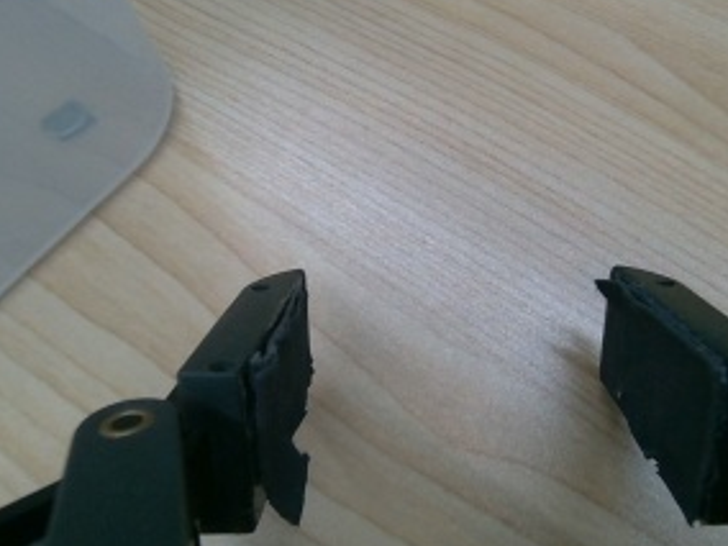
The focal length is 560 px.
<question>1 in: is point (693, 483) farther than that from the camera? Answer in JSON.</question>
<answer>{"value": true}</answer>
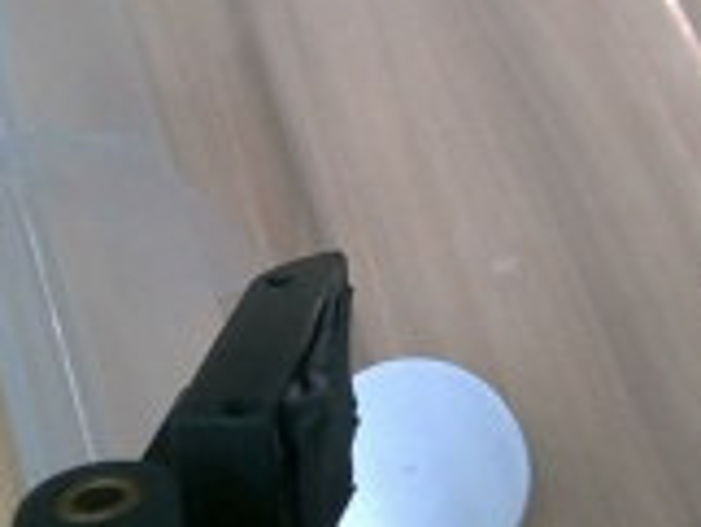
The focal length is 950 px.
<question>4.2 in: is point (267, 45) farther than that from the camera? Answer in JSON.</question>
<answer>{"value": true}</answer>
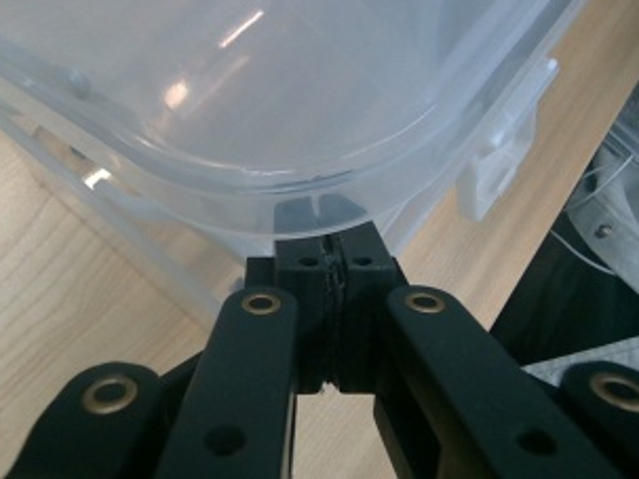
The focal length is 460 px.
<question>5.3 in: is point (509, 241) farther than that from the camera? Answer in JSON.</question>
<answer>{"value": true}</answer>
